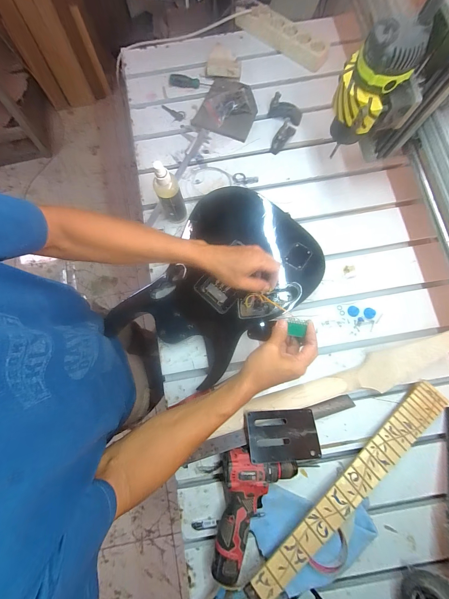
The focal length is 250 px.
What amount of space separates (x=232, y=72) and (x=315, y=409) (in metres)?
0.861

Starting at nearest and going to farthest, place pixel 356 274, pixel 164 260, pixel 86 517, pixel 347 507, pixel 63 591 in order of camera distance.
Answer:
pixel 63 591 → pixel 86 517 → pixel 164 260 → pixel 347 507 → pixel 356 274

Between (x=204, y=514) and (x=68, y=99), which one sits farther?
(x=68, y=99)

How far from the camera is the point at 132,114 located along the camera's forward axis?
666mm

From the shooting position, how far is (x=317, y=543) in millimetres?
445

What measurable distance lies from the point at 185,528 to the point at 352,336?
0.514 meters

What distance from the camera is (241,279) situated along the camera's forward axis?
41.9 centimetres

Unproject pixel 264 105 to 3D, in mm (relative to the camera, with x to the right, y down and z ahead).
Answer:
(110, -539, 680)

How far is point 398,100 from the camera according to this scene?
387 millimetres

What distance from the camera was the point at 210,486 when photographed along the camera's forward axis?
50.8 centimetres

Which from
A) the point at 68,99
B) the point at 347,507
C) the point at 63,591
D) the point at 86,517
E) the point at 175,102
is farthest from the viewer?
the point at 68,99

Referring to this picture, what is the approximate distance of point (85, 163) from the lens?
153.3cm

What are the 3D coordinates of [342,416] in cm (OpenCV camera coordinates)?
(24.6, 24.2, 53.0)

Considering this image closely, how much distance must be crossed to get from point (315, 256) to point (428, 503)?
525 millimetres

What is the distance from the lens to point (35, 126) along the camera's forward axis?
154.2 cm

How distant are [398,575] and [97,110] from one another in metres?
2.369

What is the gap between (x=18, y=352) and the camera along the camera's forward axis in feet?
0.764

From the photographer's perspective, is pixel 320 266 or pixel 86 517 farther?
pixel 320 266

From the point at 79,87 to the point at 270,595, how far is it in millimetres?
2385

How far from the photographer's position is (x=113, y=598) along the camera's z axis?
1.104 metres

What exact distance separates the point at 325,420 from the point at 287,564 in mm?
242

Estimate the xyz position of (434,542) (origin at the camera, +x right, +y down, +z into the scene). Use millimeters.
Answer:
(398, 460, 492)

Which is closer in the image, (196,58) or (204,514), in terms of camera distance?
(204,514)
